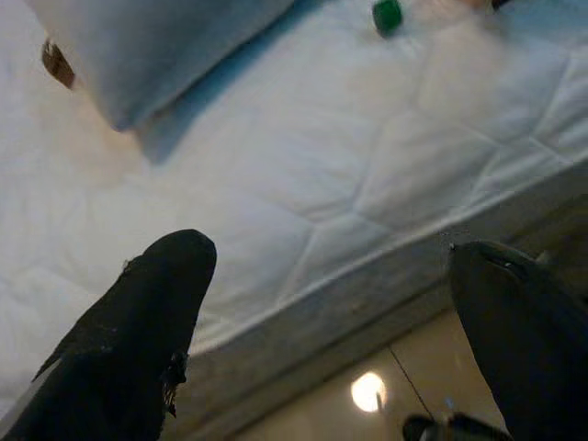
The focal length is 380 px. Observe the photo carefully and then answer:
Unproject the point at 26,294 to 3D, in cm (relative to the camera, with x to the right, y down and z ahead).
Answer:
(-25.5, 6.8, 35.2)

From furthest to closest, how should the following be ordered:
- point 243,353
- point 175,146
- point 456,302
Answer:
point 243,353 > point 175,146 > point 456,302

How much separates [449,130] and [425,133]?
2.2 cm

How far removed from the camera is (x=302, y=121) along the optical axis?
0.36m

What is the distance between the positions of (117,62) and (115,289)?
0.961ft

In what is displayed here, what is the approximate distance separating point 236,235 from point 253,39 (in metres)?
0.22

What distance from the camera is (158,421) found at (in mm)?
70

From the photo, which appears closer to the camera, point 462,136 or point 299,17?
point 462,136

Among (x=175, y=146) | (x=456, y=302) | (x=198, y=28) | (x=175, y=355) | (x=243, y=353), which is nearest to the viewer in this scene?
(x=175, y=355)

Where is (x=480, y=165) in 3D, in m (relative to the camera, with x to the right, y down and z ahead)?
(0.174, -0.053, 0.355)

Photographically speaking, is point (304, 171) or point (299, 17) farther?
point (299, 17)

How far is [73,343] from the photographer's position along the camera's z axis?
59 mm

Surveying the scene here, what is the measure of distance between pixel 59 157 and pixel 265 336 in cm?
30.1

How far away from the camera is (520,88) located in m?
0.34

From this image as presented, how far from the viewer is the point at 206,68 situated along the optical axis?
36.9 cm

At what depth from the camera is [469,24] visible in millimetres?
351

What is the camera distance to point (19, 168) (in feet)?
1.38

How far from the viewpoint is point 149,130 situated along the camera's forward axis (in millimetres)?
394

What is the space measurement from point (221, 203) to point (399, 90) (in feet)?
0.64

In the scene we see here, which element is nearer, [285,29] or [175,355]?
[175,355]

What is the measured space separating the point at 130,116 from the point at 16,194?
0.628 ft

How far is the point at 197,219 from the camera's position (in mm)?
346

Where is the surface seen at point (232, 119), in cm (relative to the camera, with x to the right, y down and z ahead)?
(-6.3, -10.1, 37.3)
